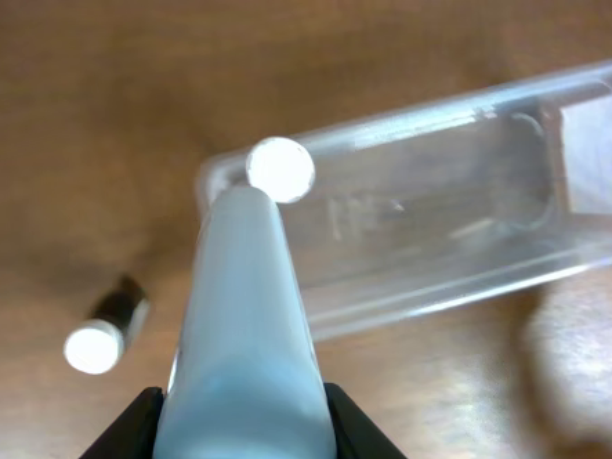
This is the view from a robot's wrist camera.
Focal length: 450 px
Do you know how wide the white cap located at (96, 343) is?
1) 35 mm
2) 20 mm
1
